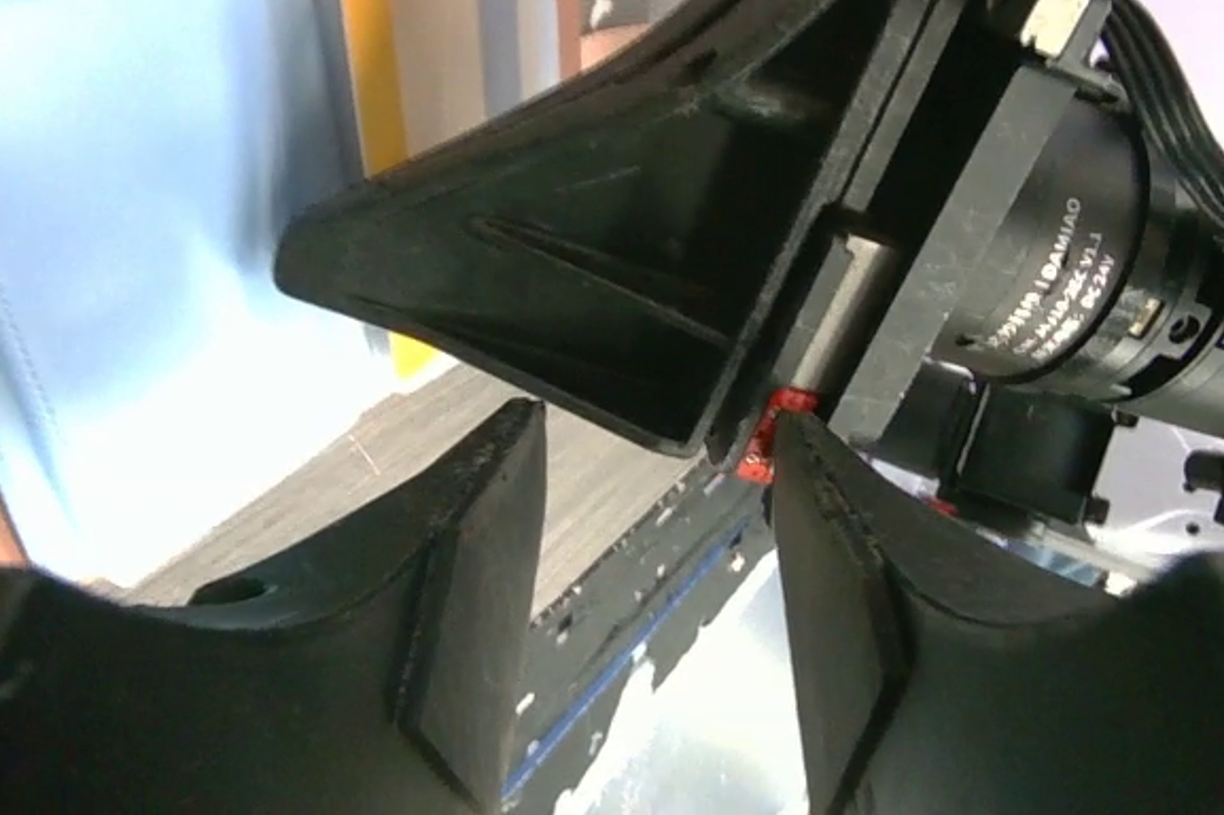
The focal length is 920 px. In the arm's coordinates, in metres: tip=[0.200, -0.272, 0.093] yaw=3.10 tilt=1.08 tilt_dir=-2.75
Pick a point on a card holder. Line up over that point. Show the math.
Card holder: at (85, 102)
Where the gripper would land: (526, 377)
Offset right in the image ≈ -0.037 m
Offset up in the image ≈ 0.051 m
Image right, in the arm's axes = (cos(yaw), sin(yaw)) = (cos(3.10), sin(3.10)) = (-0.999, 0.042)
Image up, in the arm's axes = (-sin(yaw), cos(yaw)) = (-0.042, -0.999)
Move = offset right × image right + offset up × image up = -0.037 × (-0.999, 0.042) + 0.051 × (-0.042, -0.999) = (0.035, -0.053) m
Target = tip + move = (0.200, -0.272) + (0.035, -0.053) = (0.235, -0.325) m
Distance to move = √(0.035² + (-0.053)²) = 0.064 m
Already lined up (within 0.02 m)? 0.064 ≥ 0.02, so no
